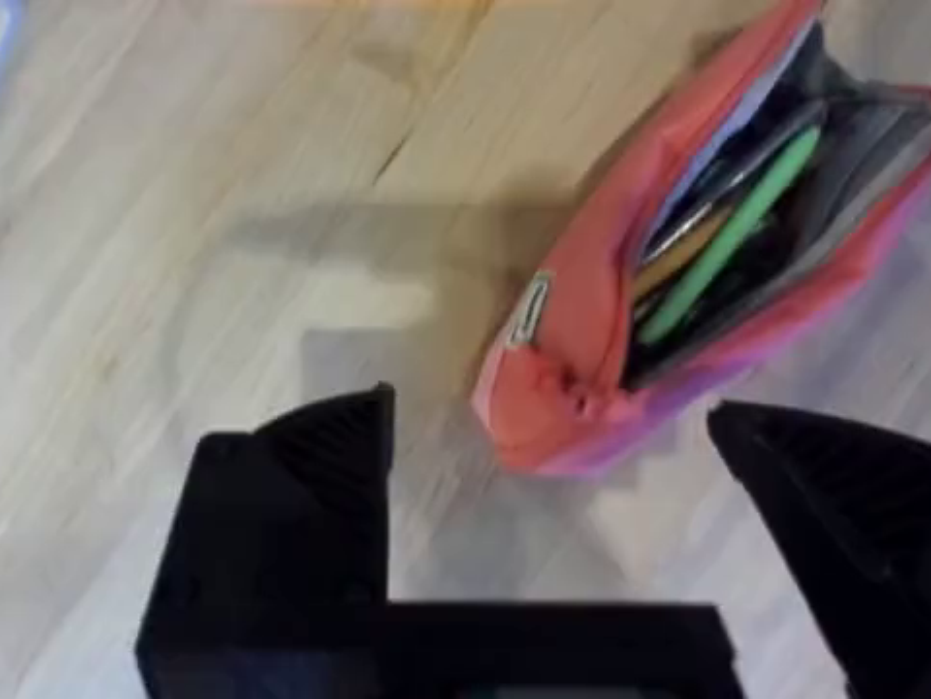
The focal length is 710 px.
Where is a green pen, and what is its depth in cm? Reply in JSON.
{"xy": [782, 173], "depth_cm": 30.3}
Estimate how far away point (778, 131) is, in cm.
31.0
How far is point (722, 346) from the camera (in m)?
0.26
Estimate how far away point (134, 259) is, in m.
0.36
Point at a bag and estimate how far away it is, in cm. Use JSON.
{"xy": [623, 338], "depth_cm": 25.9}
